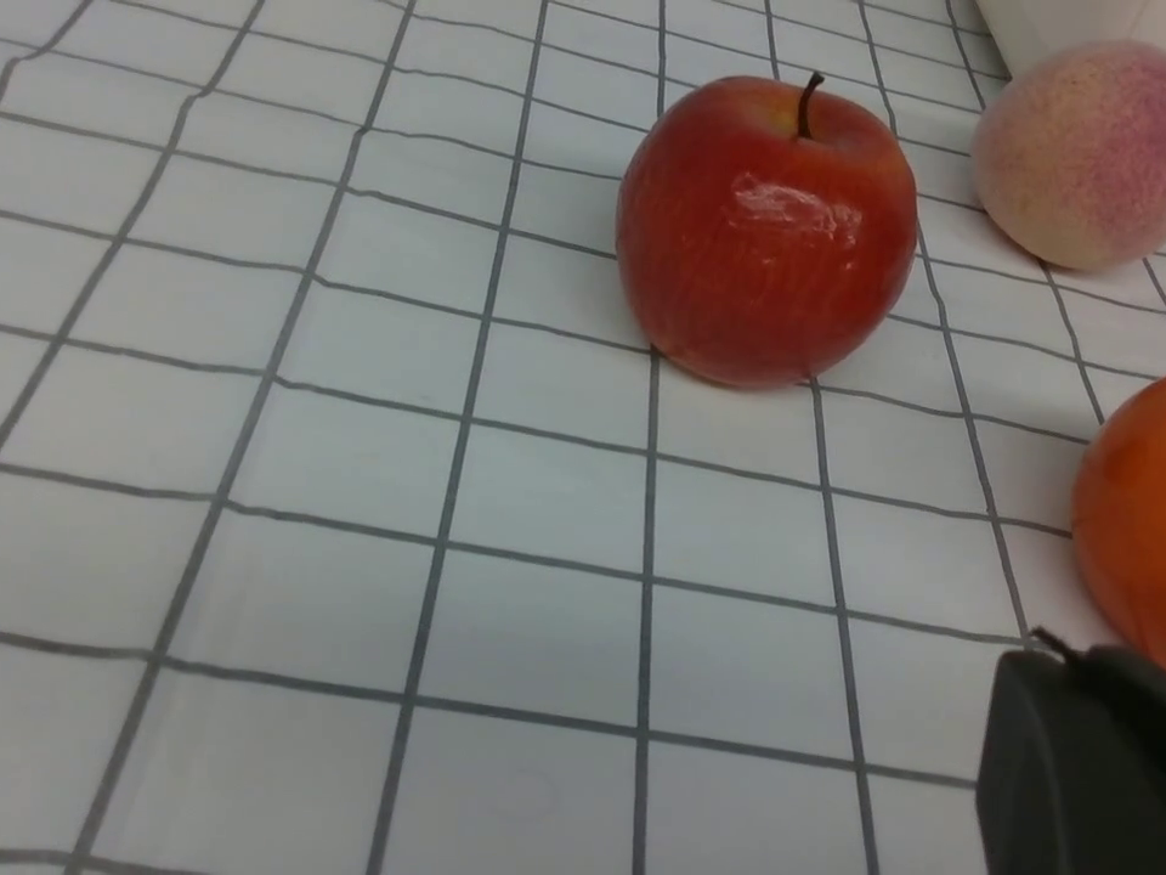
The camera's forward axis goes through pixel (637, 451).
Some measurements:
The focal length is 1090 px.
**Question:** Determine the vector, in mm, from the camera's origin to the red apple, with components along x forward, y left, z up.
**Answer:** (253, -29, 50)

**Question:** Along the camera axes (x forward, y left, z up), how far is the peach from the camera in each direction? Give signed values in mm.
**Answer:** (347, -141, 94)

